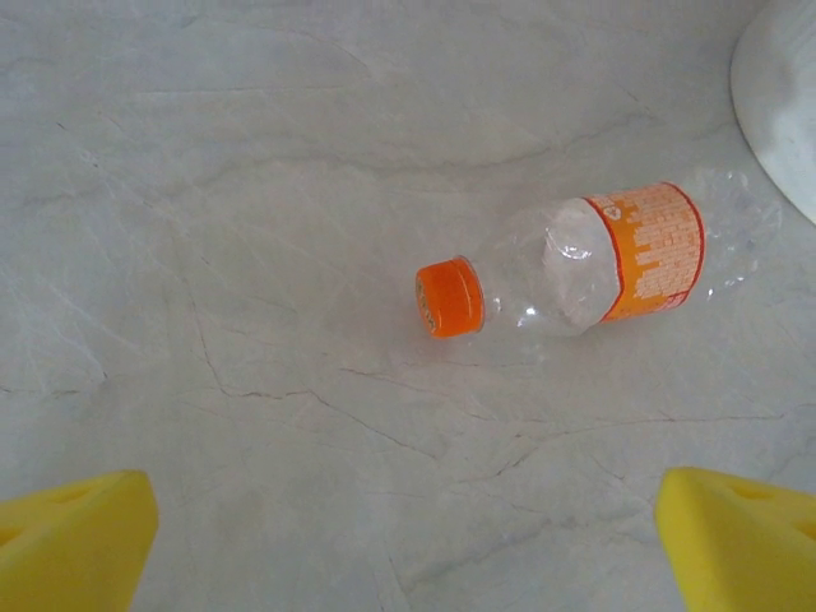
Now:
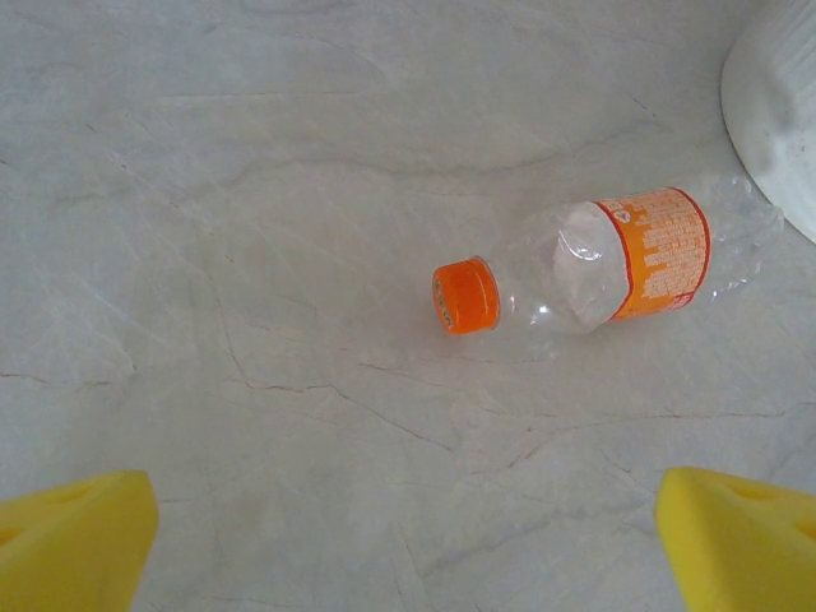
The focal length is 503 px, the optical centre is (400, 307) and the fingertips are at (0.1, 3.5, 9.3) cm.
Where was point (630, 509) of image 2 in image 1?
[624, 517]
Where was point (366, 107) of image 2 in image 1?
[349, 102]
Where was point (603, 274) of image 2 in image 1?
[593, 274]
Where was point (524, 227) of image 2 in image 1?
[510, 225]
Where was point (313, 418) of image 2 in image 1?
[291, 426]
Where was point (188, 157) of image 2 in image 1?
[162, 155]
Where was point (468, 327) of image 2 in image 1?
[451, 330]
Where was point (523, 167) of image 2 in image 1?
[512, 163]
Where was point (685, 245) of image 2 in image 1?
[678, 242]
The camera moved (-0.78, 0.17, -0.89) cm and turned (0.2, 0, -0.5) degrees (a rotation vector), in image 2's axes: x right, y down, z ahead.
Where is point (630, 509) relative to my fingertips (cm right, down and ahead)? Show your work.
Match in image 1: (624, 517)
Lens distortion: small
With the camera's turn undone = (624, 517) rotated by (-0.2, 0, 0.5) degrees = (622, 521)
Shift in y = 521 - 509 = 12 px
Pixels from centre = 521 - 307 = 214 px
Depth = (focal length · move down - pixels from centre · move ahead) / shift = (503 · 0.17 - 214 · (-0.89)) / 12 = (85.51 - (-190.46)) / 12 = 275.97 / 12 = 23.0 cm
Right of the camera = (x - centre x) · depth / focal length = (630 - 400) · 23.0 / 503 = 10.5 cm
Down from the camera = (y - centre y) · depth / focal length = (509 - 307) · 23.0 / 503 = 9.2 cm
From the fingertips = (right, down, depth) - fingertips = (10.5, 9.2, 23.0) - (0.1, 3.5, 9.3) = (10.4, 5.7, 13.7) cm
Would the fingertips close on that exact spot? no
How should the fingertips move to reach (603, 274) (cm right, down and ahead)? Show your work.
Match in image 1: (593, 274)
Lens distortion: small, but the parallax is too slight for a reliable depth
Estimated depth ≈ 20.2 cm
Right of the camera = (x - centre x) · depth / focal length = (603 - 400) · 20.2 / 503 = 8.2 cm
Down from the camera = (y - centre y) · depth / focal length = (274 - 307) · 20.2 / 503 = -1.3 cm
From the fingertips = (right, down, depth) - fingertips = (8.2, -1.3, 20.2) - (0.1, 3.5, 9.3) = (8.1, -4.8, 10.9) cm
Would the fingertips close on that exact spot? no
